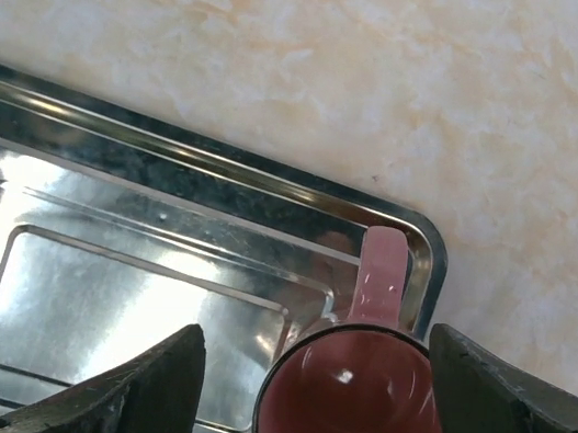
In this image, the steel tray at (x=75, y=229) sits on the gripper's left.
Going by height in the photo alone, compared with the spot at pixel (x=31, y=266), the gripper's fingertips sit lower.
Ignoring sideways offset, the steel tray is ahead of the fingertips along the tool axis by 12 centimetres.
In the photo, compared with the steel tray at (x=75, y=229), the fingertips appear lower.
